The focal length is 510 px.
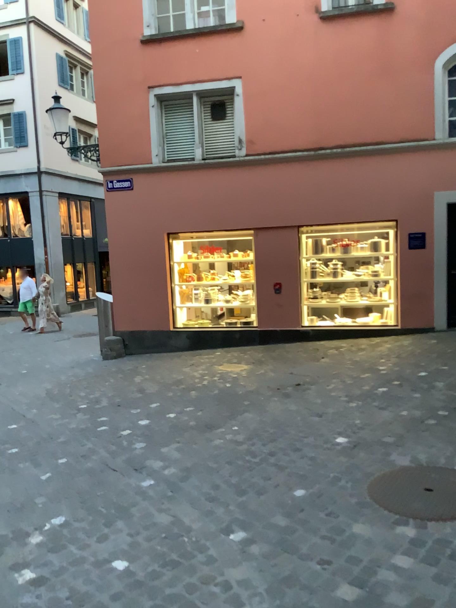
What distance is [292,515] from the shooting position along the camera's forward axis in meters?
2.90

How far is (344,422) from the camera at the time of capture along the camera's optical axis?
4.39 metres

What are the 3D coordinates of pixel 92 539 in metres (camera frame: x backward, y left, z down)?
(-2.82, 0.75, 1.35)

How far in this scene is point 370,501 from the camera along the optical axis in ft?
9.80

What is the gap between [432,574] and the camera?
2252 millimetres

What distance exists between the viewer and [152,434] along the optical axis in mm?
4680

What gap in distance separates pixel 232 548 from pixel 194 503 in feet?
1.95

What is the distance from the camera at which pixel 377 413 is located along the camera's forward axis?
4531 mm

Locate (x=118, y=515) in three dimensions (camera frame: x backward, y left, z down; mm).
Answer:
(-3088, 660, 1330)

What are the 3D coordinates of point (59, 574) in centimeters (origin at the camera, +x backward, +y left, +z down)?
(-249, 82, 136)

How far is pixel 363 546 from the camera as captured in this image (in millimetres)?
2525

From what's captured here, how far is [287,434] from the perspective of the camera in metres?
4.25

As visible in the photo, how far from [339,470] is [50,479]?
2.13m

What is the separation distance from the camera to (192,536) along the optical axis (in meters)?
2.76
